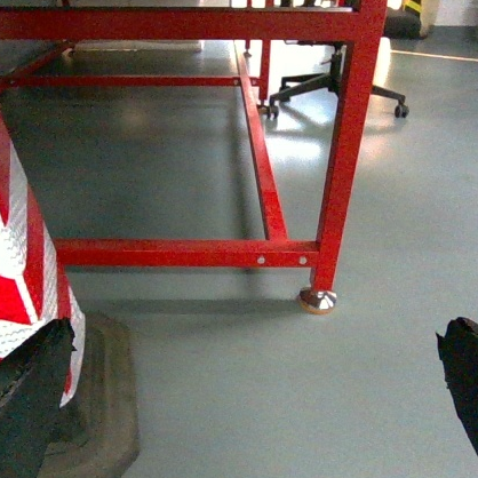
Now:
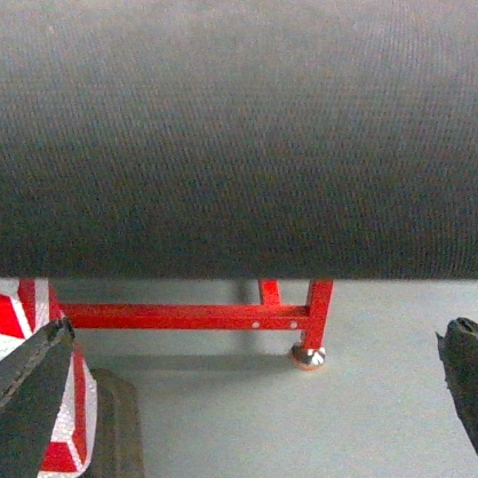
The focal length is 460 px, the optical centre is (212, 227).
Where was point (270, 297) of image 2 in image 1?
[276, 234]
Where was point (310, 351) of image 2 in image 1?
[320, 293]
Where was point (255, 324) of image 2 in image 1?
[261, 259]
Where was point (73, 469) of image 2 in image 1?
hidden
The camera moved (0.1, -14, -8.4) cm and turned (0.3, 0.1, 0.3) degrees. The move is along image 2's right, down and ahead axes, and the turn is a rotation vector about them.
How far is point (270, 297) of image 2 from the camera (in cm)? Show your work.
In image 1: (276, 234)
Lens distortion: small
Corrected for the turn = (276, 234) rotated by (-0.3, -0.1, -0.3) degrees = (275, 236)
Parallax in y = 236 − 297 = -61 px
Pixels from centre = 236 − 227 = 9 px
Depth = (focal length × move down − pixels from centre × move ahead) / parallax = (460 × (-14) − 9 × (-8.4)) / (-61) = (-6440 − (-75.6)) / (-61) = -6364.4 / (-61) = 104.3 cm
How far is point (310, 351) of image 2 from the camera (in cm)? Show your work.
In image 1: (320, 293)
Lens distortion: small
Corrected for the turn = (320, 293) rotated by (-0.3, -0.1, -0.3) degrees = (320, 295)
Parallax in y = 295 − 351 = -56 px
Pixels from centre = 295 − 227 = 68 px
Depth = (focal length × move down − pixels from centre × move ahead) / parallax = (460 × (-14) − 68 × (-8.4)) / (-56) = (-6440 − (-571.2)) / (-56) = -5868.8 / (-56) = 104.8 cm
